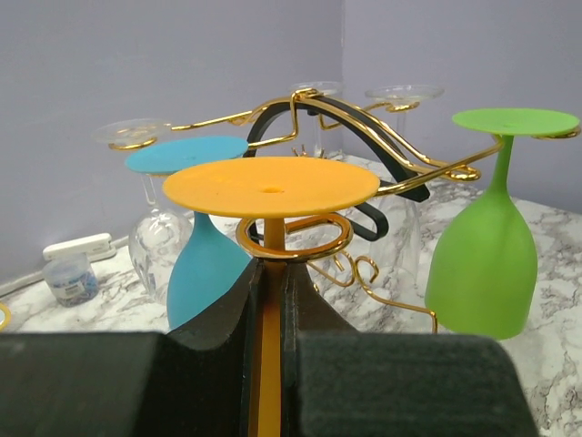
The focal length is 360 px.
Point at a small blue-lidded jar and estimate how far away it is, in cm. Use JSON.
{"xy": [69, 277], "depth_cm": 49.1}
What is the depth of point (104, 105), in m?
0.585
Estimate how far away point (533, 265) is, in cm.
28.0
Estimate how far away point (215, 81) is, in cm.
71.0
